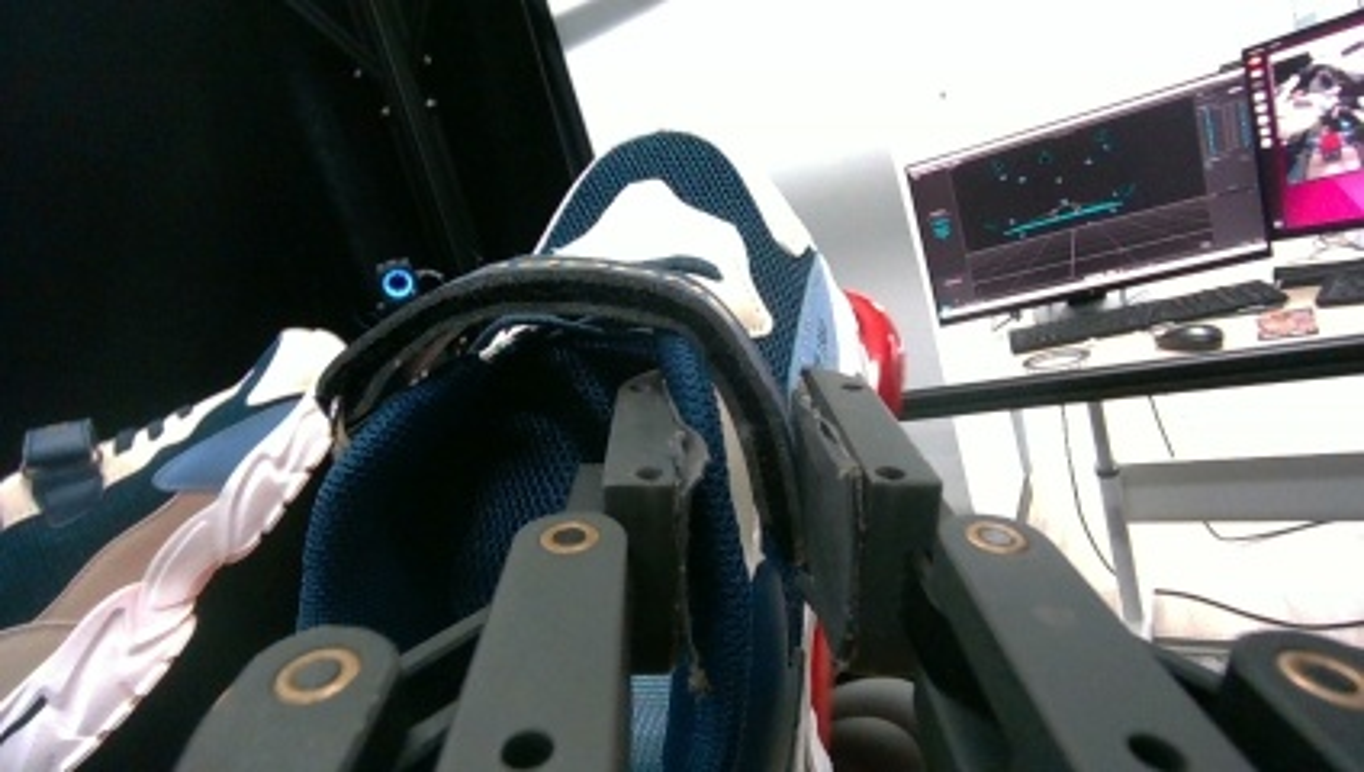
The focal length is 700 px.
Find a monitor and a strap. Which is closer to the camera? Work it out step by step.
Monitor: pixel (1095, 204), depth ≈ 140.5 cm
Strap: pixel (542, 284), depth ≈ 9.4 cm
Depths: 9.4 < 140.5
Closer to the camera: strap
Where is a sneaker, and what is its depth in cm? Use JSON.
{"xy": [139, 506], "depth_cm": 28.9}
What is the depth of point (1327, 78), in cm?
121.2
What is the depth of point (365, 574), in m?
0.11
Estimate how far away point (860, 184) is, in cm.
155.2
